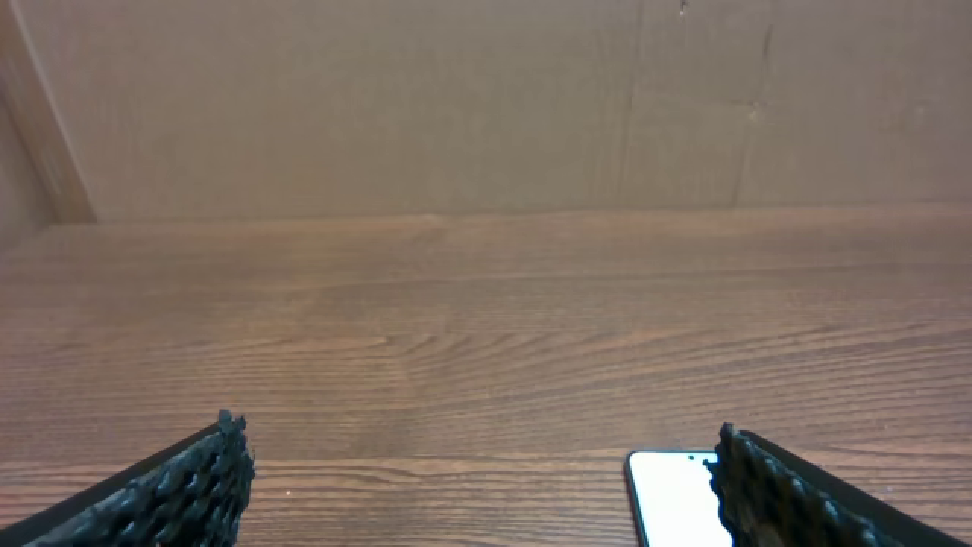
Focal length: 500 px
Operator: How far forward of the tool tip is the phone, along the tool axis?
Robot: 119 millimeters from the fingertips.
Operator: Need the left-right offset of the phone wrt the fingertips.
Robot: Roughly 103 millimeters to the right for the phone.
Operator: In its own camera frame, must the tool tip rise or drop to point straight at the phone?
Robot: Move the hand down.
